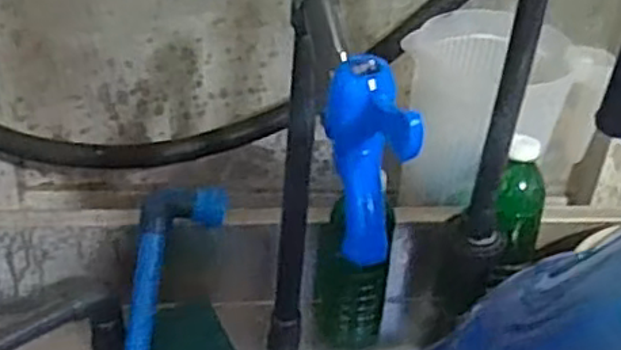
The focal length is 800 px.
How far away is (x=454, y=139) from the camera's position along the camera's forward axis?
27.59 inches

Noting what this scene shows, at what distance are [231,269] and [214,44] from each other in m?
0.221

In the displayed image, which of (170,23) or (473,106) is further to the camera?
(170,23)

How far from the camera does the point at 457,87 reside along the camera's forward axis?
2.211 ft

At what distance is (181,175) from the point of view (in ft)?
2.858

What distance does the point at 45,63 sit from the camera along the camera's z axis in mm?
785

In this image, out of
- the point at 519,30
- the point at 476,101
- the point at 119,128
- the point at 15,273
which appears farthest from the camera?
the point at 119,128

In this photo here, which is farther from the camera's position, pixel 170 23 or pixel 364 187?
pixel 170 23

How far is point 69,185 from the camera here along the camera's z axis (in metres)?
0.865

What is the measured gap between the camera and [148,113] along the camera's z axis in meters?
0.817

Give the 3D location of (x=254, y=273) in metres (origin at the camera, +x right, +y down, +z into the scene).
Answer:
(-0.056, 0.099, 0.815)

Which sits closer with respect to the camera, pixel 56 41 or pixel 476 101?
pixel 476 101

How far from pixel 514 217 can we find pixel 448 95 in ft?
0.393

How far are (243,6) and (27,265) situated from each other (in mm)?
305

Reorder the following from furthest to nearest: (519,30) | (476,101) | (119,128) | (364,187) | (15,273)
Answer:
(119,128), (15,273), (476,101), (519,30), (364,187)

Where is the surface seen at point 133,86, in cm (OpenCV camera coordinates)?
(-17.2, -8.7, 79.9)

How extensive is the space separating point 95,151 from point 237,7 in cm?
19.2

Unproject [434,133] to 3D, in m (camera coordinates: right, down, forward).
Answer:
(0.113, -0.038, 0.725)

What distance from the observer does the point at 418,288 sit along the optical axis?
827 mm

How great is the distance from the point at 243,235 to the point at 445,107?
0.248 metres

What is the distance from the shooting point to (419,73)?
2.352 ft

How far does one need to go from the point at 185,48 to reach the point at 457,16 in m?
0.263

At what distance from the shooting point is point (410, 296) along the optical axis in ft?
2.712
